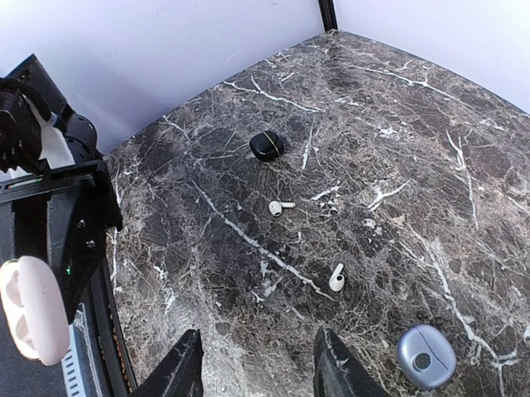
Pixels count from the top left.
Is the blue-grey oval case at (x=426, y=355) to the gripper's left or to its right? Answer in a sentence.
Measured against the claw, the blue-grey oval case at (x=426, y=355) lies right.

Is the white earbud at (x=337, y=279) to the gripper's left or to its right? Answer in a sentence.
Measured against the claw, the white earbud at (x=337, y=279) lies right.

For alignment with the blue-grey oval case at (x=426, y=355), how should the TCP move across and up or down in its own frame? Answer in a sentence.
To line the gripper up with the blue-grey oval case at (x=426, y=355) in its own frame, it should move 14.2 centimeters to the right and 11.1 centimeters down.

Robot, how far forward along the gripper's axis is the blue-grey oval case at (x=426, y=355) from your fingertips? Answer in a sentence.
Only counting the approach direction, the blue-grey oval case at (x=426, y=355) is forward of the fingertip plane by 4.9 centimeters.

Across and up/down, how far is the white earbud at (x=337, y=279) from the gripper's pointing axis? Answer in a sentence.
The alignment correction needed for the white earbud at (x=337, y=279) in the gripper's frame is 8.1 centimeters to the right and 10.4 centimeters down.

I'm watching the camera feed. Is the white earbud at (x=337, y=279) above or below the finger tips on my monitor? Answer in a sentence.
In the picture, the white earbud at (x=337, y=279) is above the finger tips.

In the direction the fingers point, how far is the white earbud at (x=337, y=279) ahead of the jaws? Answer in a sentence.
The approach-axis offset between the TCP and the white earbud at (x=337, y=279) is 15.1 centimeters.

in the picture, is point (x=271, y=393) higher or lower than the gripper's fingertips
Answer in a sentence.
In the picture, point (x=271, y=393) appears lower than the gripper's fingertips.

